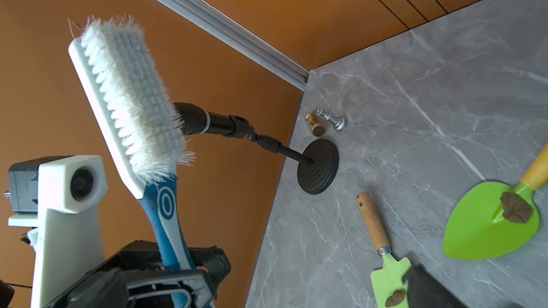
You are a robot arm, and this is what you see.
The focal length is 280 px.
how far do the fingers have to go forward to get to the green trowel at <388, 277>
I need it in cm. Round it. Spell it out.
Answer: twenty centimetres
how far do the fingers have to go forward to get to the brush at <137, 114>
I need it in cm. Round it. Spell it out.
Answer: eight centimetres
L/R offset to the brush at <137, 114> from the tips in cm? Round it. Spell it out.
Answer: seven centimetres left
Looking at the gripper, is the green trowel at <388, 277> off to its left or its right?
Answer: right
